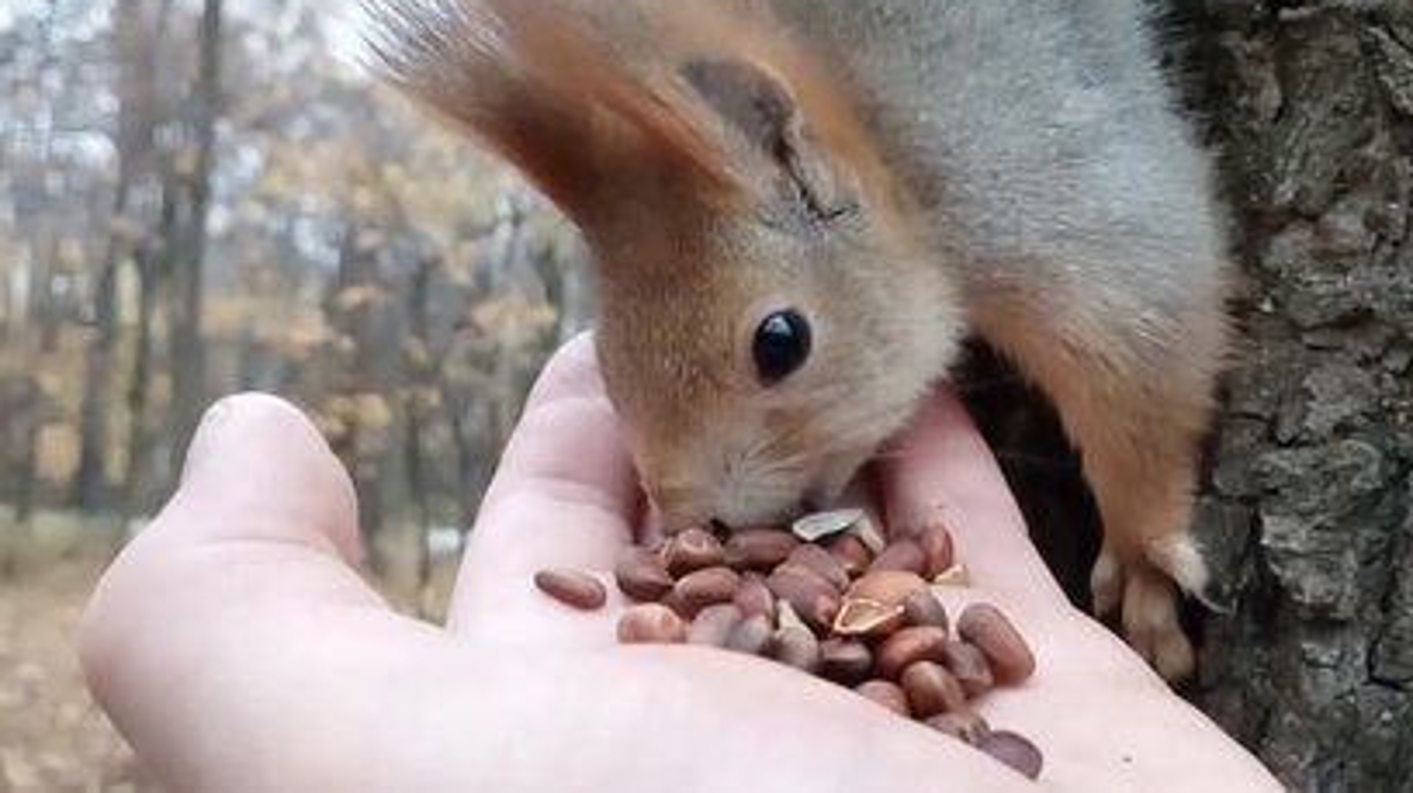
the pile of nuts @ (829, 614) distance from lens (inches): 16
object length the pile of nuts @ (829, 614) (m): 0.06
